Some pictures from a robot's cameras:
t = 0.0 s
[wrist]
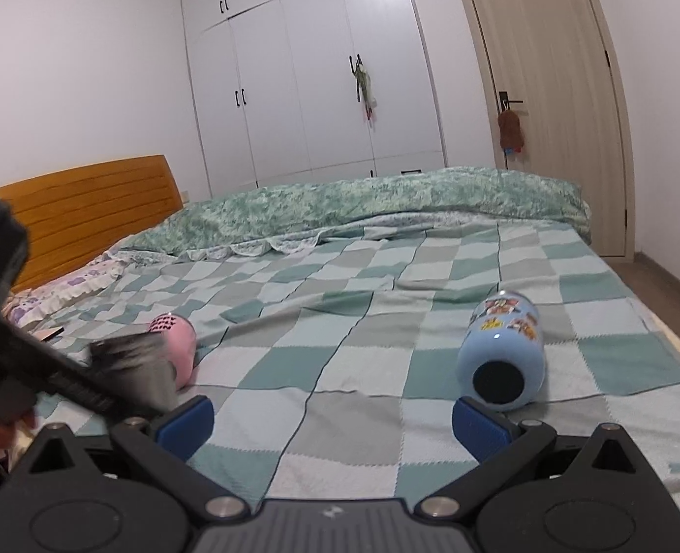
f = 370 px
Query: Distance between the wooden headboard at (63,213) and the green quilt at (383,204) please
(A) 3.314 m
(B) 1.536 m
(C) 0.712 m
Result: B
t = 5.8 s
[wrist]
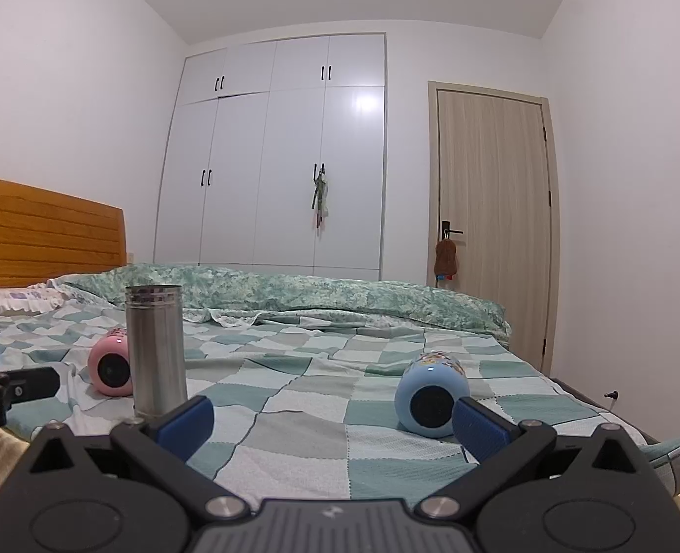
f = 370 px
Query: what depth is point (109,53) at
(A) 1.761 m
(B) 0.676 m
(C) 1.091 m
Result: A
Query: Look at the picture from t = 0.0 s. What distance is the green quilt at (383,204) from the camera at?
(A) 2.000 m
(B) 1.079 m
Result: B
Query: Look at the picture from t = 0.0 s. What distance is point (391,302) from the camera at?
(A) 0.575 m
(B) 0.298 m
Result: A
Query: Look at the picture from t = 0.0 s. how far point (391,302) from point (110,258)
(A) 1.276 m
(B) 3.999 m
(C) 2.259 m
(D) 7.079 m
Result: A
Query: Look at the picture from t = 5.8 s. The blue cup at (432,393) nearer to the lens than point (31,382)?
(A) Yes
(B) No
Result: B
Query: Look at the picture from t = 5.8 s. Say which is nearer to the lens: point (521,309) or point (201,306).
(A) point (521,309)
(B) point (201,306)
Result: B
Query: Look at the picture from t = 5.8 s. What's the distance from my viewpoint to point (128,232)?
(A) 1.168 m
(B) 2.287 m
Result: B
